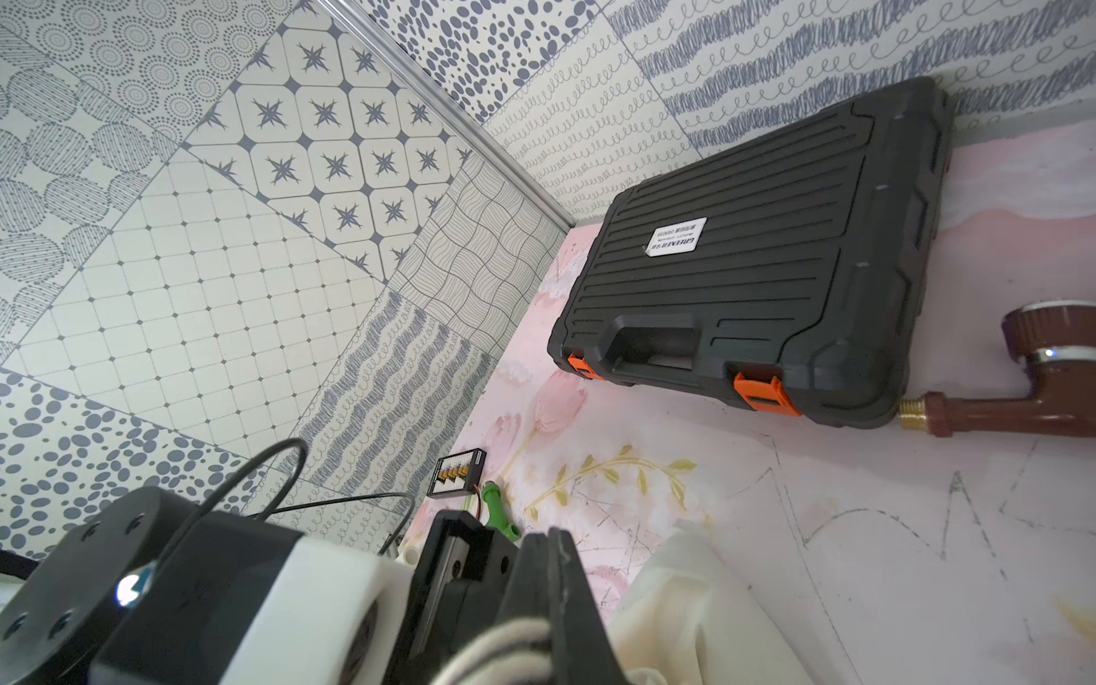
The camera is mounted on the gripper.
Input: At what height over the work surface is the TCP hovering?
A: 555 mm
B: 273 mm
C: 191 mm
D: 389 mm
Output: B
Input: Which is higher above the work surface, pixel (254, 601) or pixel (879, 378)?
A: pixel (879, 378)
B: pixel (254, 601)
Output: B
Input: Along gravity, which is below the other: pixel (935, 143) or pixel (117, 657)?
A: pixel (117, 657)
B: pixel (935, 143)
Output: B
